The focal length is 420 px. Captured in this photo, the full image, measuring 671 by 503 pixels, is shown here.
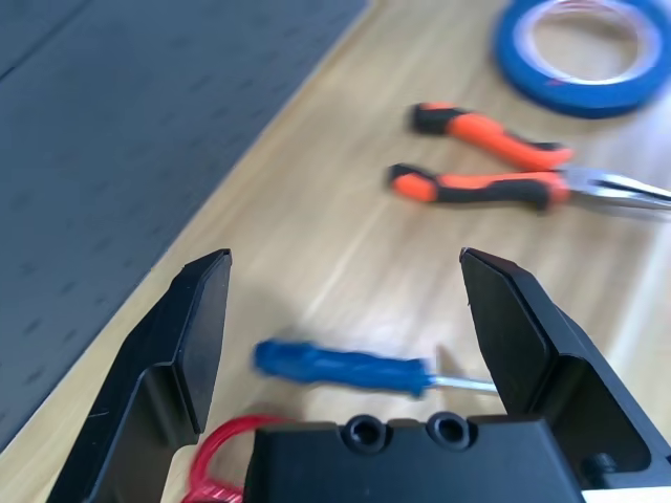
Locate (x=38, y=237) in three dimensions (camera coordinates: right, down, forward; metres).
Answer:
(-0.123, -0.007, 0.172)

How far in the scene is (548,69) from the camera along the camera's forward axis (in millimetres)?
284

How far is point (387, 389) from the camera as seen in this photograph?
0.219 meters

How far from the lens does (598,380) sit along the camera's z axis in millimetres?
77

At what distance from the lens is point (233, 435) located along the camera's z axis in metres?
0.213

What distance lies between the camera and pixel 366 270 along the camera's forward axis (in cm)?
25.3

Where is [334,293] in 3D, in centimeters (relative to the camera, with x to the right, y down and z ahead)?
(0.0, 2.4, 25.1)

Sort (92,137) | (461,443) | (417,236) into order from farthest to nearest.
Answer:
(417,236) → (92,137) → (461,443)

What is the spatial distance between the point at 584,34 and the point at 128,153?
0.316m

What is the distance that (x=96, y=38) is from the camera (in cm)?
15.9

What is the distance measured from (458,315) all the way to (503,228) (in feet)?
0.200

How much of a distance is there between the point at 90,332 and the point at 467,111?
25.9 centimetres

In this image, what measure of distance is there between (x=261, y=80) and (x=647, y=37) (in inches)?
10.56

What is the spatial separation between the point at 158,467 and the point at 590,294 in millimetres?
229

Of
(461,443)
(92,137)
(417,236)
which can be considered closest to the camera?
(461,443)

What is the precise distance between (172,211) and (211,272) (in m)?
0.141

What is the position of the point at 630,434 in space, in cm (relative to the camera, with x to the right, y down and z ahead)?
(5.0, 3.0, 7.0)

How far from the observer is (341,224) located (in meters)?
0.267

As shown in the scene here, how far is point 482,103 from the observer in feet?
0.939

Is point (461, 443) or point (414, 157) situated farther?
point (414, 157)

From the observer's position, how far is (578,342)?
85 millimetres

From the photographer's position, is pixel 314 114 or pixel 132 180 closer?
pixel 132 180
